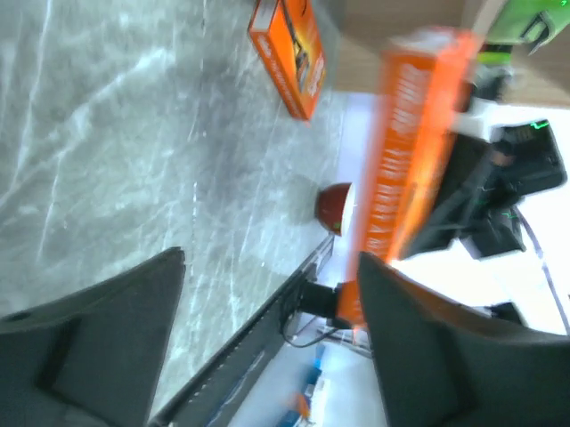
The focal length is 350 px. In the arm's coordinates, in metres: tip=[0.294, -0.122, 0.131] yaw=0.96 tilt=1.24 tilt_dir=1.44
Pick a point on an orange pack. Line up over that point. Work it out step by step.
Orange pack: pixel (283, 31)
Going straight down, the gripper lands at: (61, 211)
Error right in the picture ≈ 0.257 m
Error up in the picture ≈ 0.103 m
Picture right, in the arm's axes = (cos(yaw), sin(yaw)) = (cos(0.96), sin(0.96)) = (0.574, 0.819)
Picture up, in the arm's axes = (-sin(yaw), cos(yaw)) = (-0.819, 0.574)
Move = error right × picture right + error up × picture up = 0.257 × (0.574, 0.819) + 0.103 × (-0.819, 0.574) = (0.063, 0.270) m
Target = tip + move = (0.294, -0.122) + (0.063, 0.270) = (0.357, 0.148) m
Distance to move = √(0.063² + 0.270²) = 0.277 m
Lined up already (within 0.02 m)? 0.277 ≥ 0.02, so no
